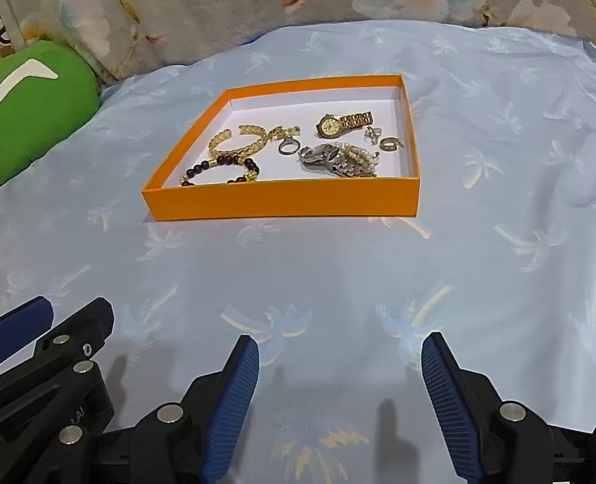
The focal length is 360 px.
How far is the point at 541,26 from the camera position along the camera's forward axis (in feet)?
1.32

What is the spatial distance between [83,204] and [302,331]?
0.951 feet

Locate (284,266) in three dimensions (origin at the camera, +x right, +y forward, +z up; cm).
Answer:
(-0.8, 22.0, -1.5)

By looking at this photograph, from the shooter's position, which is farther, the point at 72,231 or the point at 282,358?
the point at 72,231

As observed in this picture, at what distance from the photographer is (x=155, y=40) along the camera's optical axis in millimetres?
526

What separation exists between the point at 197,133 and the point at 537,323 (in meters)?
0.33

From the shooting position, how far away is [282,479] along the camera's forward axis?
0.426 feet

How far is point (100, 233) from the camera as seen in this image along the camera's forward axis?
285mm

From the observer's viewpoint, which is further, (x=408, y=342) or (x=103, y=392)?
(x=408, y=342)

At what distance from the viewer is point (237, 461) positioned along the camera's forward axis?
0.14m

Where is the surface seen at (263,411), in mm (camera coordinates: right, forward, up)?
(-18, 155, -79)

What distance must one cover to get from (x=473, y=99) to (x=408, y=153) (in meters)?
0.15

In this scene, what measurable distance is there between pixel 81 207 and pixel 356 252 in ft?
0.95

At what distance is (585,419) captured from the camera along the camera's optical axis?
0.11 metres

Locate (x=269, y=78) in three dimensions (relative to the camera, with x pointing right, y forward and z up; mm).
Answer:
(-43, 449, 221)

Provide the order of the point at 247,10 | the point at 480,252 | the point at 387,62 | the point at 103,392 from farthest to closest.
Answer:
the point at 247,10
the point at 387,62
the point at 480,252
the point at 103,392

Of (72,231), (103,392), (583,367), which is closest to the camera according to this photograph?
(103,392)

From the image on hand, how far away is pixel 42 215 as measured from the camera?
34.0 centimetres

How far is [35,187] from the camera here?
0.40 m

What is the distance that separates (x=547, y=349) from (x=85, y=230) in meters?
0.37

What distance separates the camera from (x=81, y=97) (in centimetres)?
53.3

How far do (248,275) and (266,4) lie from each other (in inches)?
18.73

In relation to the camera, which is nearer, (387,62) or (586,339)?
(586,339)
